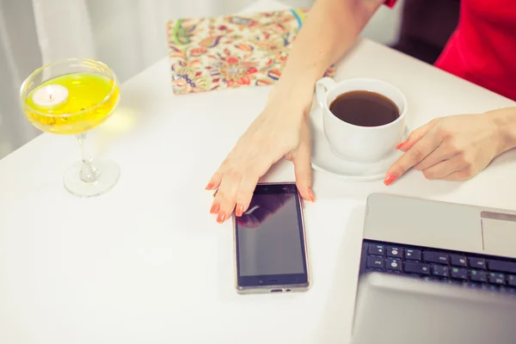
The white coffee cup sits 857 millimeters from the camera.
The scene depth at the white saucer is 908 millimeters.
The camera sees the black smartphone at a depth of 833 millimeters.
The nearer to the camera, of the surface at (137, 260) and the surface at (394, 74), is the surface at (137, 260).
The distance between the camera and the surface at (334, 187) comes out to 900 millimeters.
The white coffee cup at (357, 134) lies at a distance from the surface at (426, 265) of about 167 millimeters.
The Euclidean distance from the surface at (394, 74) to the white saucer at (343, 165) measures 192 millimeters.
